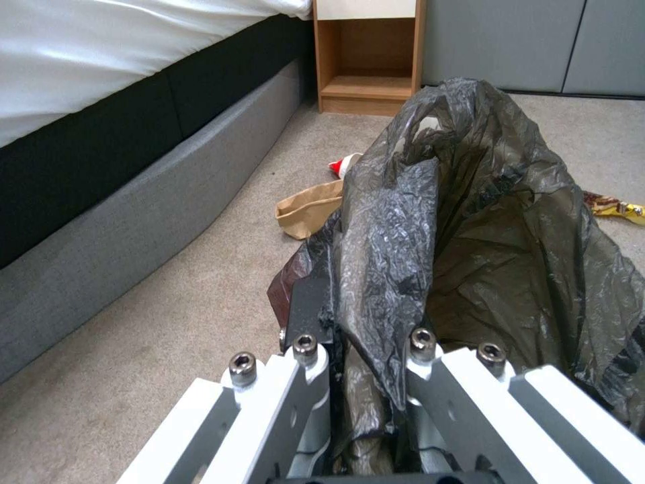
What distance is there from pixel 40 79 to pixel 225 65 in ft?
1.41

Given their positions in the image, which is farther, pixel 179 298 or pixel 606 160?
pixel 606 160

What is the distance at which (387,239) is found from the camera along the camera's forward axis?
118 millimetres

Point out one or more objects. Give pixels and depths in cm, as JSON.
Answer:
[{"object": "paper bag", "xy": [310, 212], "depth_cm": 79.8}]

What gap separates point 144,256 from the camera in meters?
0.71

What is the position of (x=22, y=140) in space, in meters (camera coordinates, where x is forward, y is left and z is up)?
(0.504, 0.463, 0.122)

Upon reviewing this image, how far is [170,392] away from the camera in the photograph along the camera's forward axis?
539 millimetres

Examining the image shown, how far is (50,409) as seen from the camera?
0.53 metres

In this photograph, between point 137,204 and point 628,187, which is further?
point 628,187

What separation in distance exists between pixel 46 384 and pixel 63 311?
10.0 cm

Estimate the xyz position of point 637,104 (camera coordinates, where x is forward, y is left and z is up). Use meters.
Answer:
(1.119, -1.092, 0.363)

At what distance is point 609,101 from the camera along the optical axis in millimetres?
1161

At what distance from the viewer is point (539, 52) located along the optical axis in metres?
1.20

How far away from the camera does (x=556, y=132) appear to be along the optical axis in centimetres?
105.3

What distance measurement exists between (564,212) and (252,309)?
56.4cm

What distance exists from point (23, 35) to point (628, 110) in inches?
63.49

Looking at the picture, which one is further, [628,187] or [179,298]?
[628,187]

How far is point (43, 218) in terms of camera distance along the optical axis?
0.55 metres
